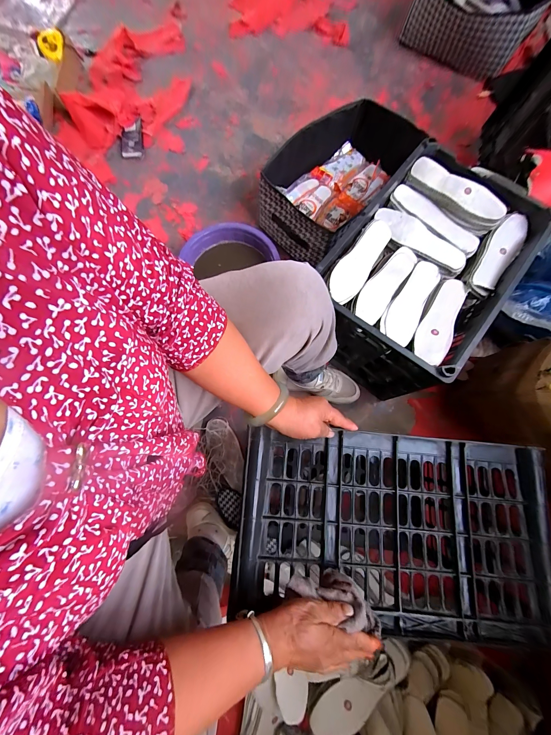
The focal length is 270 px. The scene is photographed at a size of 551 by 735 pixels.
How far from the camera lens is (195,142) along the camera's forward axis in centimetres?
104.0

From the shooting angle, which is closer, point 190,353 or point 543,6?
point 190,353

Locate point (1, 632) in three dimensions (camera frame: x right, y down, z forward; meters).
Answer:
(-0.159, 0.154, 0.137)

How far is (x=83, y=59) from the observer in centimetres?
120.6

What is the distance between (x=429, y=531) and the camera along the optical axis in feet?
1.32

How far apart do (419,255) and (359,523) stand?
590 millimetres

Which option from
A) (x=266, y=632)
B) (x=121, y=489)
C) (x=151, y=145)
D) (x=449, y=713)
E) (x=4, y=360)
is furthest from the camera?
(x=151, y=145)

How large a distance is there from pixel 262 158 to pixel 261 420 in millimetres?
1077

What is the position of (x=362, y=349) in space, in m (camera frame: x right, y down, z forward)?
(0.204, -0.037, 0.659)

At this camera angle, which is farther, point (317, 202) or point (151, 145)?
point (151, 145)

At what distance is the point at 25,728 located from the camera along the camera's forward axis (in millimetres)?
157

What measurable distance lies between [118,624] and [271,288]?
0.45 meters

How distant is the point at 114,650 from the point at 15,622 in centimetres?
15.0

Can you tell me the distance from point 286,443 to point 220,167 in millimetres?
1105

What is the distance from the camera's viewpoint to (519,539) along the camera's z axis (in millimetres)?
411

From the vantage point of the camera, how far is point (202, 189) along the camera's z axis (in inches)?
40.61

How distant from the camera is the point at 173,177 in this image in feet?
3.27

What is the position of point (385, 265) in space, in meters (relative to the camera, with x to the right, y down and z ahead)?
(0.245, -0.227, 0.633)

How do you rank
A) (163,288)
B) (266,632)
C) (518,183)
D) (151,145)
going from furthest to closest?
1. (151,145)
2. (518,183)
3. (266,632)
4. (163,288)

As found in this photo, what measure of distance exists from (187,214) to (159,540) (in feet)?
3.26

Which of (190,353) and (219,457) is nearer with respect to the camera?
(190,353)

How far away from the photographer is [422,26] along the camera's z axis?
1030 mm

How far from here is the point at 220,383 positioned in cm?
31.5
